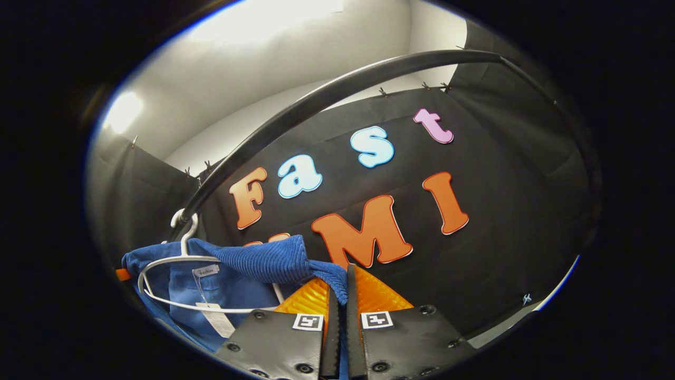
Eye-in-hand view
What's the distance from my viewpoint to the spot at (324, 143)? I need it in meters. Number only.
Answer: 0.87
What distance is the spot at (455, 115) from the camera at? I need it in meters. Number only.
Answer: 0.81
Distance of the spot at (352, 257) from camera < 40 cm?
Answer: no
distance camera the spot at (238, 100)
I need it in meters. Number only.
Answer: 1.79
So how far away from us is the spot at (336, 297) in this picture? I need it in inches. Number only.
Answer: 3
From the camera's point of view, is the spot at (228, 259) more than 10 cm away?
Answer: yes
